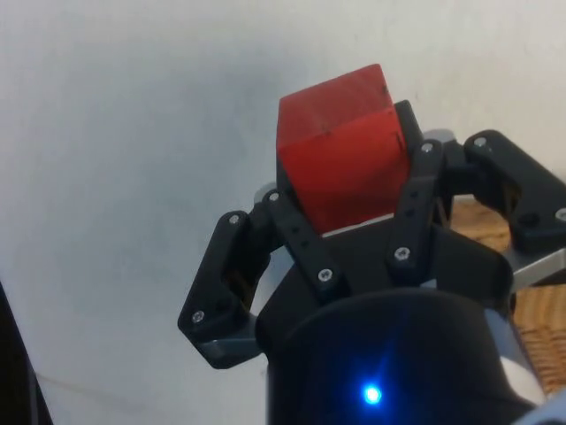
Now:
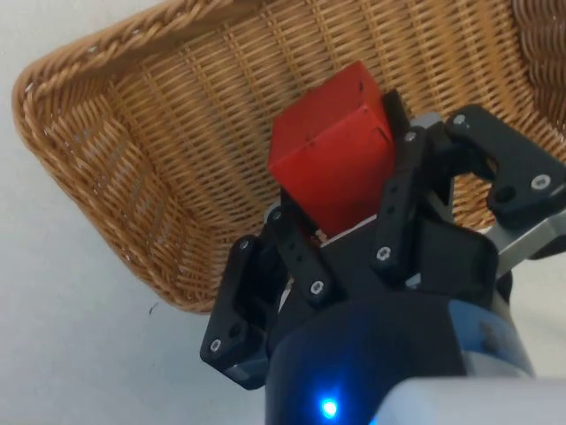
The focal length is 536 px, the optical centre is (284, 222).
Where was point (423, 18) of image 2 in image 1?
out of view
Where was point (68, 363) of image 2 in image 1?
[171, 394]
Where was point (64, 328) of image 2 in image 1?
[184, 370]
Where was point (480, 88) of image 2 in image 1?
out of view
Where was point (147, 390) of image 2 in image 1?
out of view
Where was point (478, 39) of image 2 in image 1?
out of view
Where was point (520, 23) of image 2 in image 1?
out of view
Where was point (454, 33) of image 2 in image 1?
out of view
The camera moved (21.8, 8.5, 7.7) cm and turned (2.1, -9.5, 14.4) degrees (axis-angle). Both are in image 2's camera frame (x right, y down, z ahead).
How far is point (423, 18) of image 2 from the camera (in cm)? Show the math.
Same point in image 1: out of view, so can't triangulate
Depth ≈ 30.7 cm
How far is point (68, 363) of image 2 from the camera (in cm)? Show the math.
Same point in image 1: (171, 394)
Lens distortion: small
Without the rotation = (171, 394) rotated by (-2.1, 9.5, -14.4) degrees = (308, 425)
Parallax in x = 308 - 68 = 240 px
Pixels from centre = 308 - 284 = 24 px
Depth = (focal length × move right - pixels from centre × move ahead) / parallax = (536 × 21.8 - 24 × 7.7) / 240 = (11684.8 - 184.8) / 240 = 11500 / 240 = 47.9 cm
